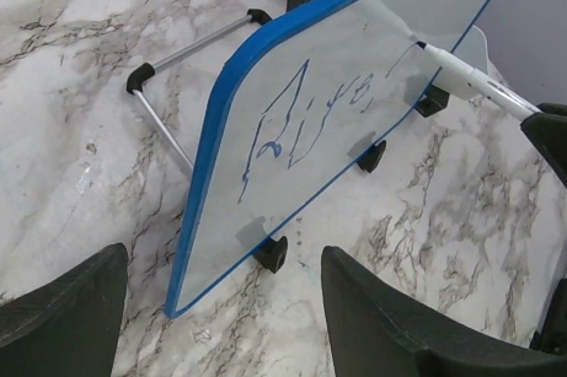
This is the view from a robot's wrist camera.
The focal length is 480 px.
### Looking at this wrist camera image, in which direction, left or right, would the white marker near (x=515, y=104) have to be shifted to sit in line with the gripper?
left

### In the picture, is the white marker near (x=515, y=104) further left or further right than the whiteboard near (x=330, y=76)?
right

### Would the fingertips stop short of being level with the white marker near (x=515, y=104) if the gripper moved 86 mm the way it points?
yes

